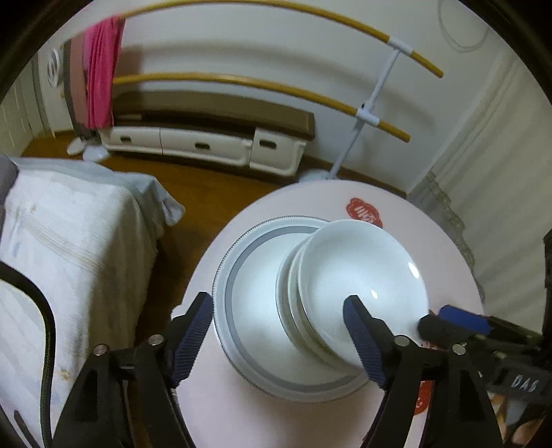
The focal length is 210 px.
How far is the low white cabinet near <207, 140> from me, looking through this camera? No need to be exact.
1135 mm
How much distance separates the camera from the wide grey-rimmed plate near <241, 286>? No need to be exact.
253 mm
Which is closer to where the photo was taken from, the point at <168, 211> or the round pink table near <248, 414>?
the round pink table near <248, 414>
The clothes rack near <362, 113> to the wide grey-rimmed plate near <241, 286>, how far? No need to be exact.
1050 mm
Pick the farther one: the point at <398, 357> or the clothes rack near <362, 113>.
the clothes rack near <362, 113>
